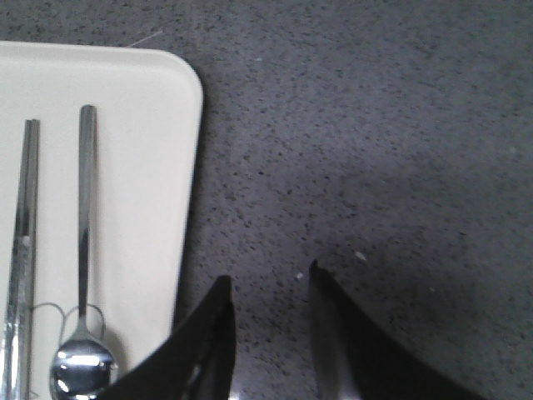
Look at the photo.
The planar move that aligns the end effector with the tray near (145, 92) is 8.1 centimeters left and 3.7 centimeters up.
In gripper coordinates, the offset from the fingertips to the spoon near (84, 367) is 9.8 centimeters left, 9.2 centimeters down and 7.3 centimeters forward.
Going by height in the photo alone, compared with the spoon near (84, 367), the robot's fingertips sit higher.
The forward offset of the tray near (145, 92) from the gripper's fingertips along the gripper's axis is 17.3 centimeters.
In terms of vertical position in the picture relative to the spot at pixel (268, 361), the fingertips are further up.
